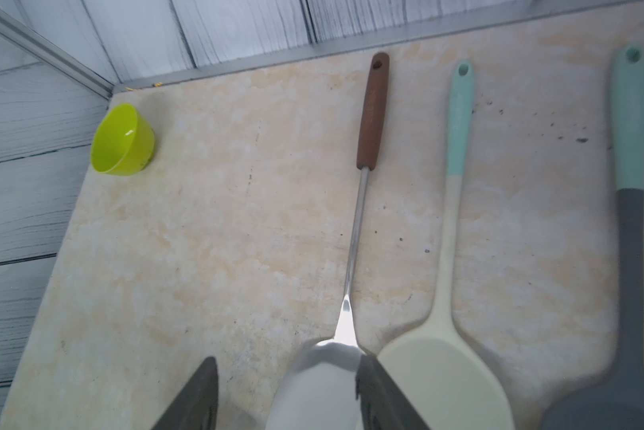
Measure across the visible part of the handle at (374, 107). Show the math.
Real span ~ 12.1 cm
Opposite edges: (365, 166), (383, 52)
Apparent span = sqrt((383 - 365)**2 + (166 - 52)**2) = 115 px
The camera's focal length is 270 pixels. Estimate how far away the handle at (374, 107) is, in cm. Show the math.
Distance from the camera = focal length * real span / apparent span = 270 * 12.1 / 115 = 28.4 cm
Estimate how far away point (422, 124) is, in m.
0.258
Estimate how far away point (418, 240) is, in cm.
23.5
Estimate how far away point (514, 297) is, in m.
0.197
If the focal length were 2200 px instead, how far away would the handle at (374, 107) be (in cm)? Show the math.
Distance from the camera = focal length * real span / apparent span = 2200 * 12.1 / 115 = 231.5 cm
